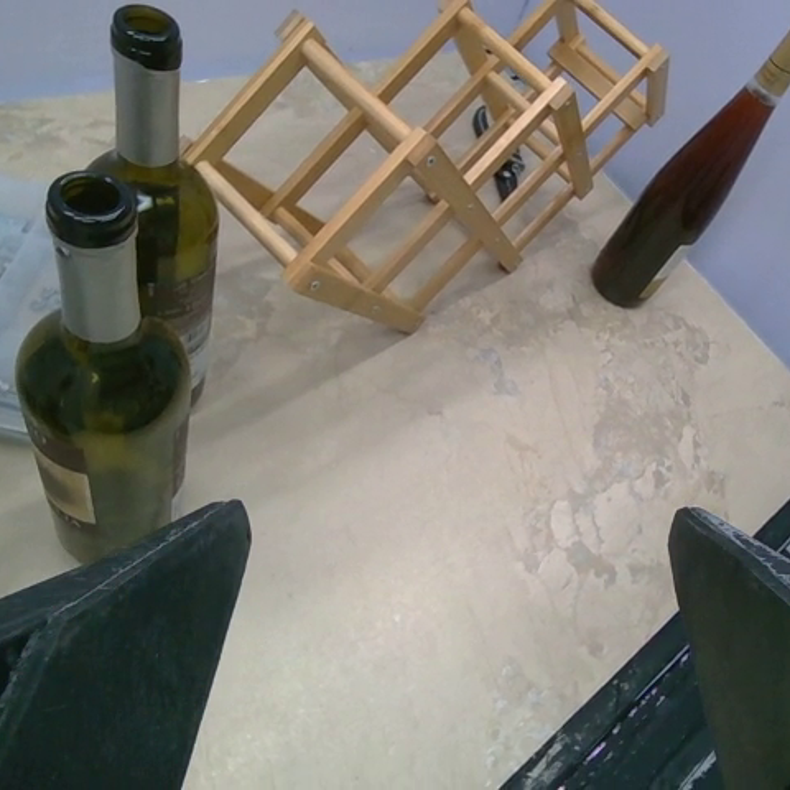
(1) How close are the fingertips to the wine rack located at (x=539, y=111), distance-wise?
(A) 29.1 centimeters
(B) 44.2 centimeters
Solution: (B)
(2) How far is the wine bottle located at (x=176, y=237) in front of your fingers, counting only the direction they point?
(A) 116.4 centimeters
(B) 68.9 centimeters
(C) 24.1 centimeters
(D) 40.7 centimeters
Solution: (C)
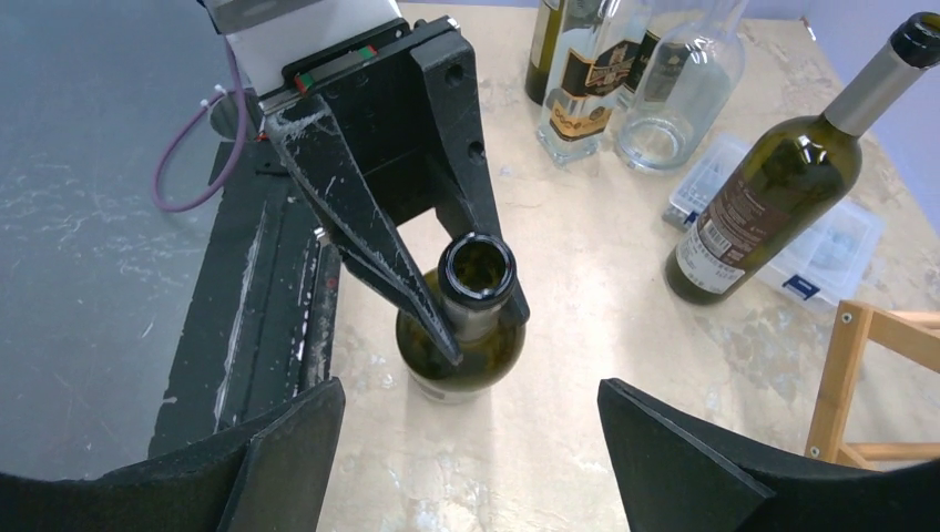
(3) How close are the fingertips to the wine bottle located at (x=794, y=176), distance-wise?
(A) 21.4 centimeters
(B) 32.5 centimeters
Solution: (B)
